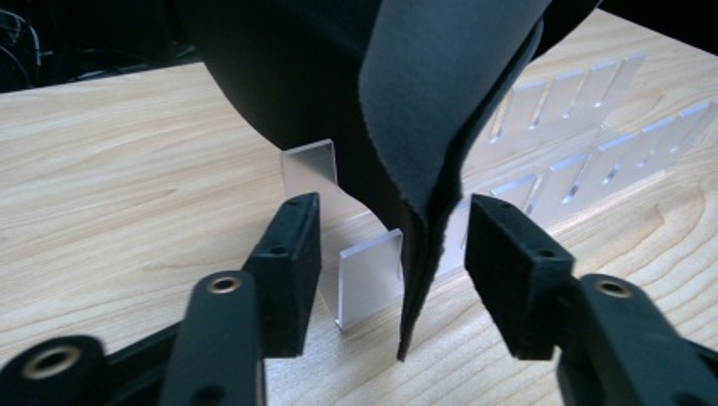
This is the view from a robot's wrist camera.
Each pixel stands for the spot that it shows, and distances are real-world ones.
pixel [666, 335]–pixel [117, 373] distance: 9.6 cm
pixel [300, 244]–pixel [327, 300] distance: 16.4 cm
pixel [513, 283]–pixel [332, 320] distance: 16.3 cm
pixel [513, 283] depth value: 8.7 cm
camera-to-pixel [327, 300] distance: 24.2 cm
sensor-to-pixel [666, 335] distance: 6.1 cm
